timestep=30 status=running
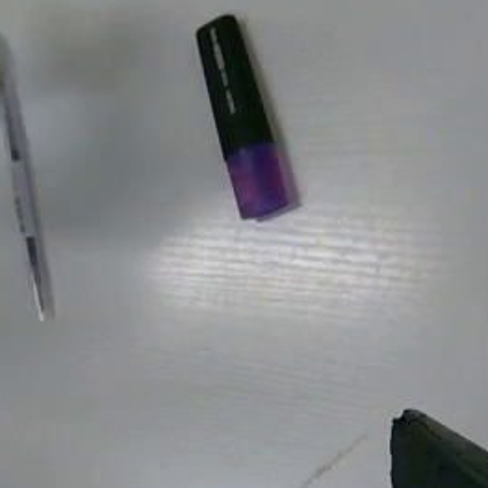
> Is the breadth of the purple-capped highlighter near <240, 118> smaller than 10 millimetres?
no
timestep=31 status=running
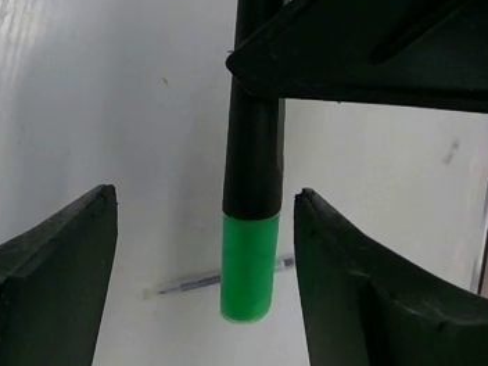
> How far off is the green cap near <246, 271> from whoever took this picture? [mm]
155 millimetres
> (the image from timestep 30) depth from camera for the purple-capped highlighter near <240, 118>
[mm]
366 millimetres
